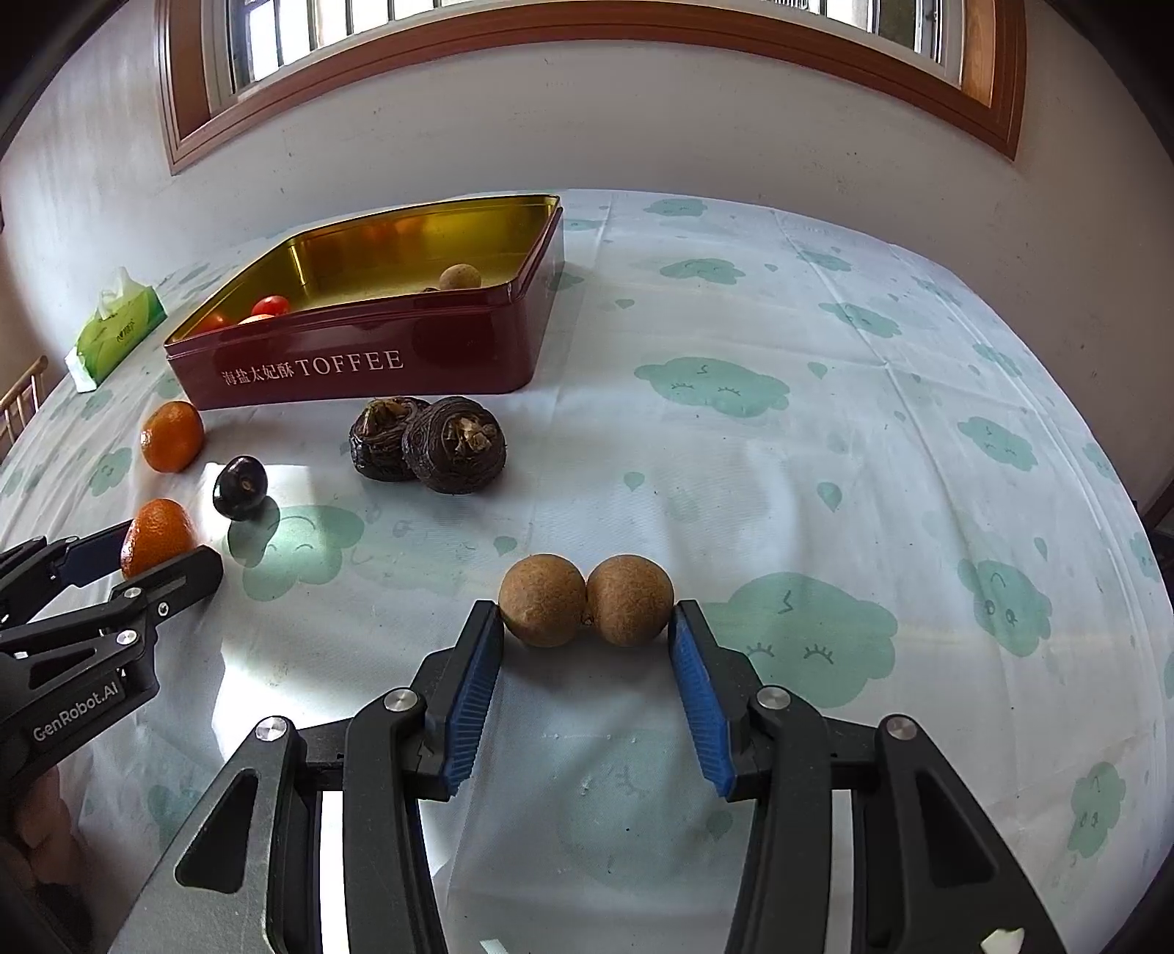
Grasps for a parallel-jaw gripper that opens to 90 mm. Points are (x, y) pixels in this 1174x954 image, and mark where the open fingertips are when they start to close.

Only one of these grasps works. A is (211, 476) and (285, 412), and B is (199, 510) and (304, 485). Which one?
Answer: B

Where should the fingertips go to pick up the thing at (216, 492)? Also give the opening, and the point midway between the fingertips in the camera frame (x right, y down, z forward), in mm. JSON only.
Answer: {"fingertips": [[208, 538], [288, 460]], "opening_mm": 50, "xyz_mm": [-142, 0, 152]}

